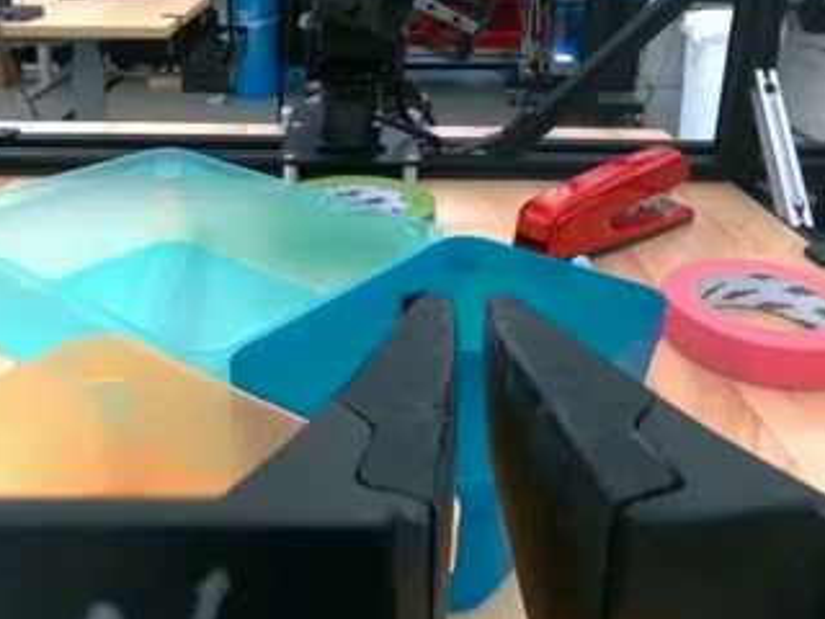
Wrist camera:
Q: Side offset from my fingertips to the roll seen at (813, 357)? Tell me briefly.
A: 210 mm to the right or so.
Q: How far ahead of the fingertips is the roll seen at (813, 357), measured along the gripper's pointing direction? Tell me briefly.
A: The roll seen at (813, 357) is 291 mm ahead.
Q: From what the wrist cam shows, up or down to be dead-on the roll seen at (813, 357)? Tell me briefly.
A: It's down.
